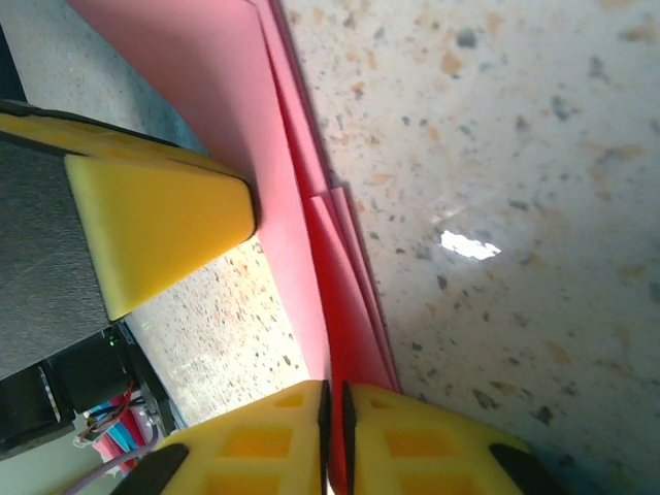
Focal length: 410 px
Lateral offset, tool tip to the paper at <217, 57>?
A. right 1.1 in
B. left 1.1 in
B
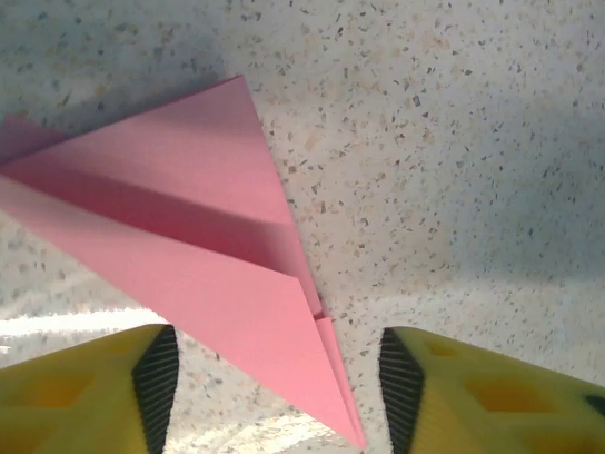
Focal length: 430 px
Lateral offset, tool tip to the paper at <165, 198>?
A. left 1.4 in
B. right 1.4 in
A
